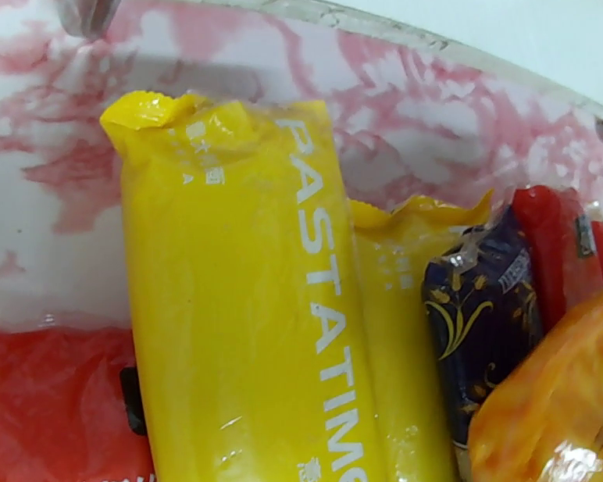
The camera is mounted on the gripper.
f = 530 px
What distance separates the red pack at (558, 251) from the camera?
Answer: 22.3 cm
Tell me whether the yellow spaghetti pack at (245, 321) is closer to the camera than the dark blue pack at (487, 321). Reply YES or NO.
Answer: YES
Give the depth of the red bag at (51, 423) relative to the camera.
Answer: 13.3 cm
Camera distance of the spot at (4, 418)?
Answer: 12.8 cm
How far into the scene is the spot at (584, 120), counting from the camera?
Answer: 42.9 cm
